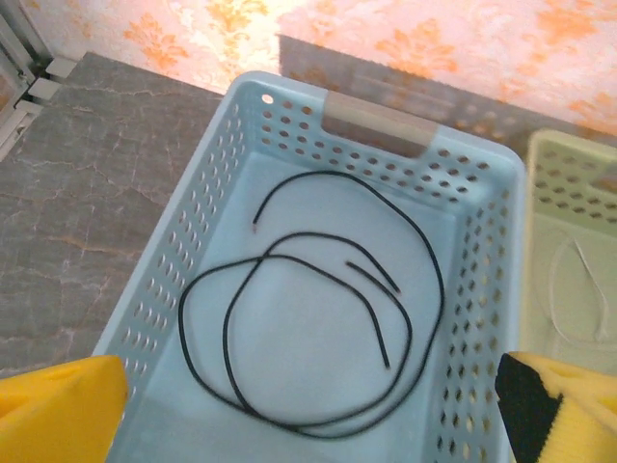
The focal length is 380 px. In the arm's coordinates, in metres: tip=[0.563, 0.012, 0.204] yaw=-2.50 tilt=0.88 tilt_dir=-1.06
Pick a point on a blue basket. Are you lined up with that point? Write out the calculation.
Blue basket: pixel (303, 366)
Spot straight below the gripper: (270, 390)
Error right in the image: about 0.023 m
Error up in the image: about 0.016 m
Image right, in the arm's axes = (cos(yaw), sin(yaw)) = (cos(-2.50), sin(-2.50)) = (-0.801, -0.598)
Image up, in the arm's axes = (-sin(yaw), cos(yaw)) = (0.598, -0.801)
Move = error right * image right + error up * image up = 0.023 * (-0.801, -0.598) + 0.016 * (0.598, -0.801) = (-0.009, -0.027) m
Goal = tip + move = (0.563, 0.012) + (-0.009, -0.027) = (0.554, -0.015) m
Distance to move = sqrt((-0.009)^2 + (-0.027)^2) = 0.028 m
Lined up (within 0.02 m)? 0.028 >= 0.02, so no
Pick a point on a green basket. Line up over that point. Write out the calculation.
Green basket: pixel (573, 169)
Spot straight below the gripper: (270, 390)
Error right in the image: about 0.221 m
Error up in the image: about 0.152 m
Image right, in the arm's axes = (cos(yaw), sin(yaw)) = (cos(-2.50), sin(-2.50)) = (-0.801, -0.598)
Image up, in the arm's axes = (-sin(yaw), cos(yaw)) = (0.598, -0.801)
Move = error right * image right + error up * image up = 0.221 * (-0.801, -0.598) + 0.152 * (0.598, -0.801) = (-0.086, -0.254) m
Goal = tip + move = (0.563, 0.012) + (-0.086, -0.254) = (0.477, -0.242) m
Distance to move = sqrt((-0.086)^2 + (-0.254)^2) = 0.268 m
Lined up to begin with (within 0.02 m)? 0.268 >= 0.02, so no
